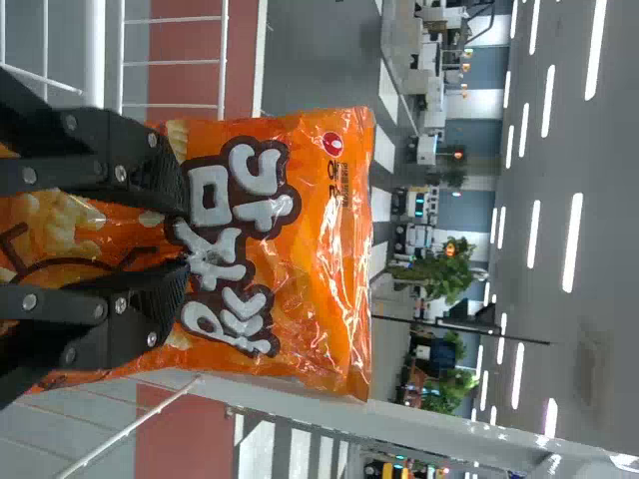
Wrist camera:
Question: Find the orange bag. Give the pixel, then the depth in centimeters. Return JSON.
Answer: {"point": [319, 259], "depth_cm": 20}

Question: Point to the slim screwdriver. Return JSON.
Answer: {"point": null}

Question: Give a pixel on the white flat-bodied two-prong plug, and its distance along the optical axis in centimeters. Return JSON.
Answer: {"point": null, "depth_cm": null}

